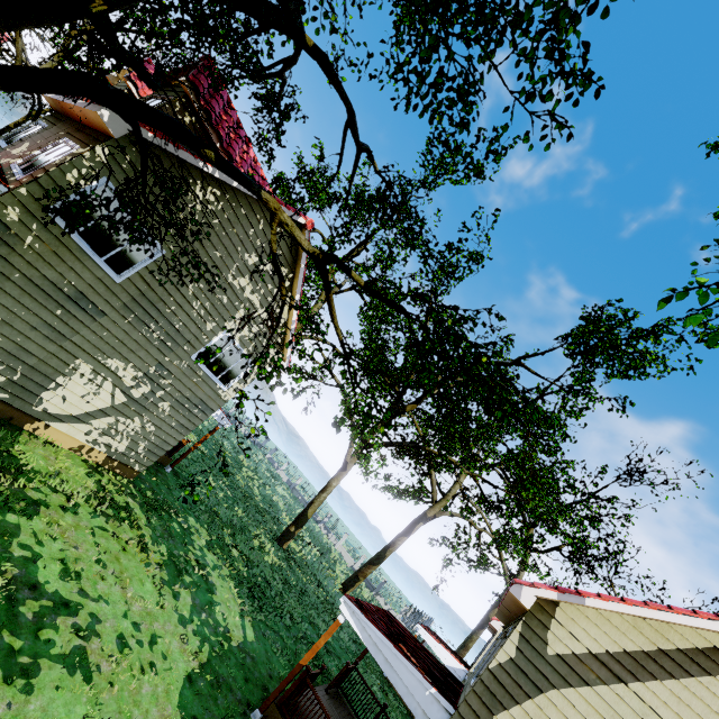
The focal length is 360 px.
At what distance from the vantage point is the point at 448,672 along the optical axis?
11797 millimetres

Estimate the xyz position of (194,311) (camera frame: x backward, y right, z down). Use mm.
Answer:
(-10633, -4868, -1412)

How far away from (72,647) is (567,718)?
29.9ft

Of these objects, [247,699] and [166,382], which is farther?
[166,382]

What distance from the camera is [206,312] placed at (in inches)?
428

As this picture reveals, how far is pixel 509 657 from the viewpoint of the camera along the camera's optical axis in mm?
7719

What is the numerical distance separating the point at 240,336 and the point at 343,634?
670 inches

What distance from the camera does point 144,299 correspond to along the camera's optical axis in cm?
955

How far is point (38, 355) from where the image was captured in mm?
8602

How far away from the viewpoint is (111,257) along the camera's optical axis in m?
8.66

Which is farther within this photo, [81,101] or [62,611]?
[81,101]

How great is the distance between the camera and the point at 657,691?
6.90m

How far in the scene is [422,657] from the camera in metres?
10.1

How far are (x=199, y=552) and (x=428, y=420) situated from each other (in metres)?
23.5

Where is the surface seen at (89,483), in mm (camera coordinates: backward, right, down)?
(-9672, -7269, 3340)

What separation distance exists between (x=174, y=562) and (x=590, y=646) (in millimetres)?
10623

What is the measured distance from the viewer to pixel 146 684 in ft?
21.5

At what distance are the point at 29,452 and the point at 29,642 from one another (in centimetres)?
489

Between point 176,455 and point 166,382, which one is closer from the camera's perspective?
point 166,382

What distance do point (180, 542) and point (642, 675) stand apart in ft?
40.3

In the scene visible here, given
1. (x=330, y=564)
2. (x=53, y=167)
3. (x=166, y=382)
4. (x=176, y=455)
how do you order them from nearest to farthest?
1. (x=53, y=167)
2. (x=166, y=382)
3. (x=176, y=455)
4. (x=330, y=564)

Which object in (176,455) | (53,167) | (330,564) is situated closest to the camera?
(53,167)

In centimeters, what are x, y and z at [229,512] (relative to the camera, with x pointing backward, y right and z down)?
(-1830, -660, 780)
